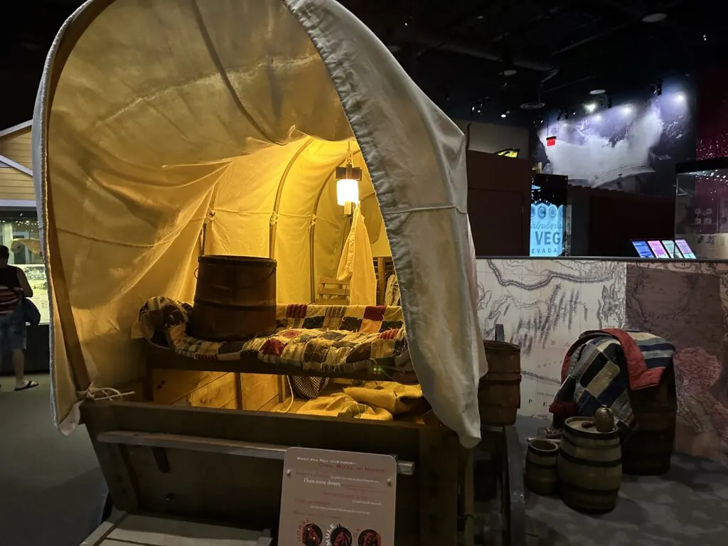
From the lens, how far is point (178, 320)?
7.68 ft

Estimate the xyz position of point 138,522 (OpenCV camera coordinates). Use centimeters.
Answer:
(-78, 87, 178)

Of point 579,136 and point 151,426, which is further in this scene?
point 579,136

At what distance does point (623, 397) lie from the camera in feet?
11.0

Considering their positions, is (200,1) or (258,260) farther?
(258,260)

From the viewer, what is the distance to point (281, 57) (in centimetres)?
169

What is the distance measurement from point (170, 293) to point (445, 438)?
1.68 meters

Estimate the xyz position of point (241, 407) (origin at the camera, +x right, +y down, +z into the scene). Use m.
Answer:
(-0.71, 0.78, 2.97)

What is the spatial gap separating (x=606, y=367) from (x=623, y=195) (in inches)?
265

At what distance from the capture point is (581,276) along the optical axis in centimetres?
430

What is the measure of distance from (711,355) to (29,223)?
24.5 feet

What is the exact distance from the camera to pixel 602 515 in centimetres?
296

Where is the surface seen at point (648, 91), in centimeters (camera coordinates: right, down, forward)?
(523, -334, 947)

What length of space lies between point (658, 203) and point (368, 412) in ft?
28.5

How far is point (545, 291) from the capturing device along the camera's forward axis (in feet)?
14.8

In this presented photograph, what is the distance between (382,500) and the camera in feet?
4.80

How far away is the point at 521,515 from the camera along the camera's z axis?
7.51 ft

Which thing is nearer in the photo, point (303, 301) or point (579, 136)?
point (303, 301)

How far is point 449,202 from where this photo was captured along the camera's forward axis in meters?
1.48

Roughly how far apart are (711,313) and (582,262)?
0.98m

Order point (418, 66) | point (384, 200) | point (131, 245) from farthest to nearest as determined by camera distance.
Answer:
point (418, 66) → point (131, 245) → point (384, 200)

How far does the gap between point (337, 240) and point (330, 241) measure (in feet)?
0.41

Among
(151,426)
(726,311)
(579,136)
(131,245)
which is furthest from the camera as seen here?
(579,136)
